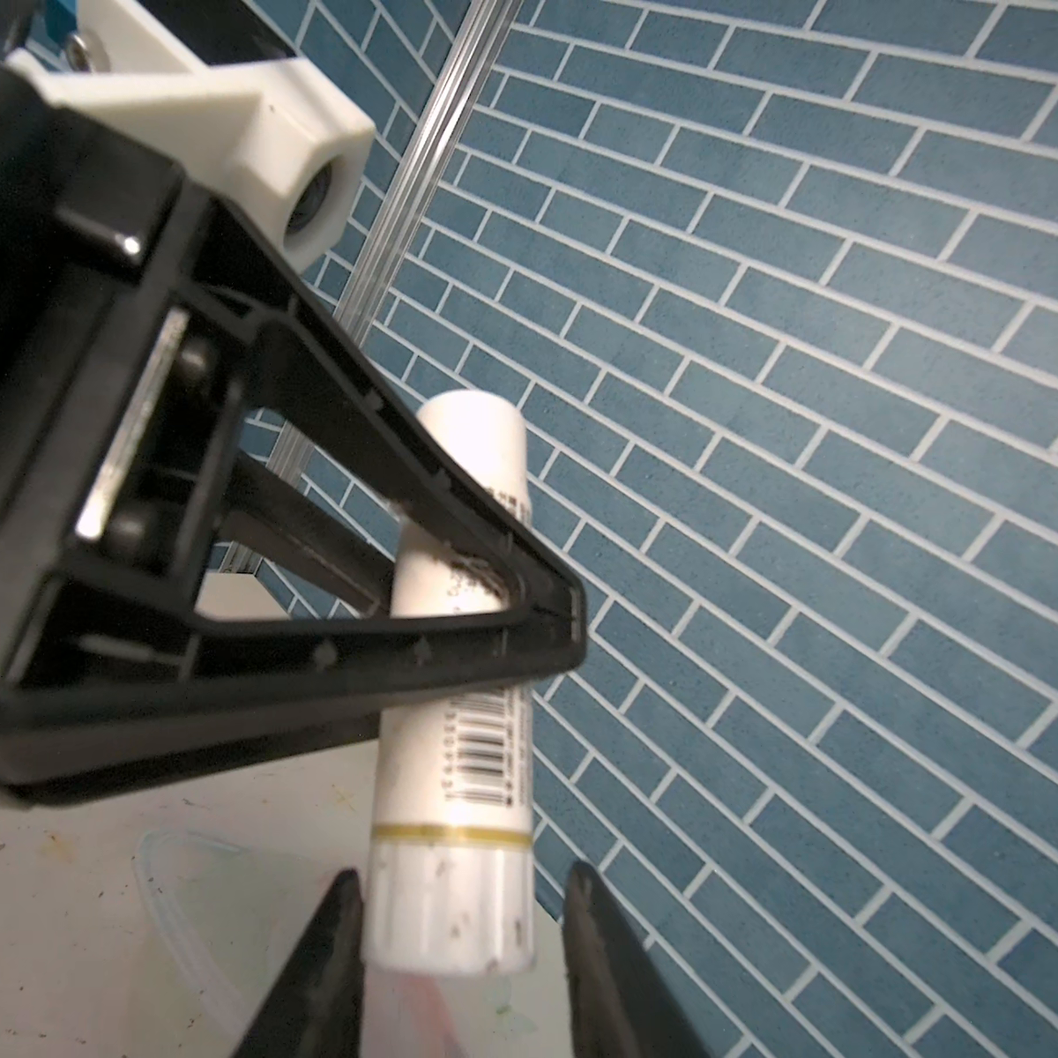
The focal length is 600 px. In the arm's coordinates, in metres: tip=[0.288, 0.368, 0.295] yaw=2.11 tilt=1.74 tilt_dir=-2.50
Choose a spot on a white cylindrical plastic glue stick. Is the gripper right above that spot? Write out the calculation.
White cylindrical plastic glue stick: pixel (450, 894)
Where the gripper would land: (449, 896)
Offset right in the picture: about -0.006 m
Offset up in the picture: about -0.013 m
Picture right, in the arm's axes = (cos(yaw), sin(yaw)) = (cos(2.11), sin(2.11)) = (-0.513, 0.858)
Picture up, in the arm's axes = (-sin(yaw), cos(yaw)) = (-0.858, -0.513)
Move = offset right * picture right + offset up * picture up = -0.006 * (-0.513, 0.858) + (-0.013) * (-0.858, -0.513) = (0.014, 0.002) m
Goal = tip + move = (0.288, 0.368) + (0.014, 0.002) = (0.302, 0.370) m
Length of the move = sqrt(0.014^2 + 0.002^2) = 0.014 m
Lined up (within 0.02 m)? 0.014 < 0.02, so yes
